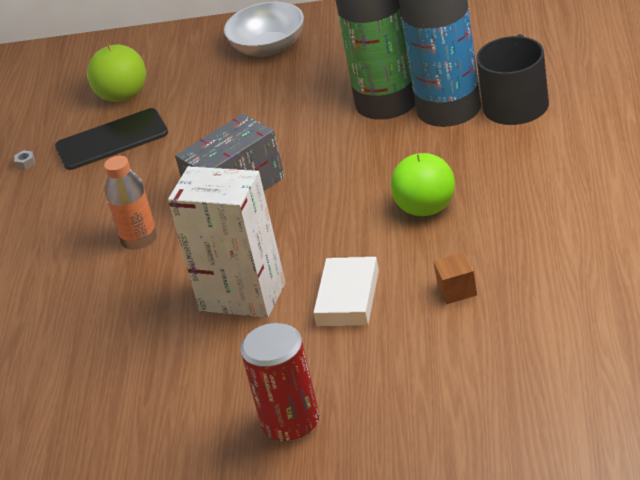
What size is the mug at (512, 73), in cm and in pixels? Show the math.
Physical size ≈ 12.0 cm
Edge pixels: (507, 37), (519, 123)
Apparent size = √((519 - 507)² + (123 - 37)²) = 87 px
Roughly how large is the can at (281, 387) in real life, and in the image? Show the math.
Physical size ≈ 13.1 cm
Edge pixels: (266, 324), (294, 439)
Apparent size = √((294 - 266)² + (439 - 324)²) = 118 px
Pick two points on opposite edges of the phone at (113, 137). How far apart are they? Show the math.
Physical size ≈ 15.1 cm
Edge pixels: (60, 156), (162, 120)
Apparent size = √((162 - 60)² + (156 - 120)²) = 108 px
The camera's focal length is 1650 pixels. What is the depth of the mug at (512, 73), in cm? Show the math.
Distance = focal length · physical size / apparent size = 1650 · 12.0 / 87 = 227.6 cm
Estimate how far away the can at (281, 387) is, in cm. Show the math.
Distance = focal length · physical size / apparent size = 1650 · 13.1 / 118 = 183.2 cm
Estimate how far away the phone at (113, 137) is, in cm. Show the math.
Distance = focal length · physical size / apparent size = 1650 · 15.1 / 108 = 230.7 cm
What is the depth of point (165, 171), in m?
2.238
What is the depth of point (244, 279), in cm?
193.6
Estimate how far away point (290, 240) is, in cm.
207.5
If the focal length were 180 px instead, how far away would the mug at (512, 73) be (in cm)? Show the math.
Distance = focal length · physical size / apparent size = 180 · 12.0 / 87 = 24.8 cm
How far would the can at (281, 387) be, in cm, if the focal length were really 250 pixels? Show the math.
Distance = focal length · physical size / apparent size = 250 · 13.1 / 118 = 27.8 cm
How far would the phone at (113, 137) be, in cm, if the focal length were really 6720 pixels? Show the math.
Distance = focal length · physical size / apparent size = 6720 · 15.1 / 108 = 939.6 cm
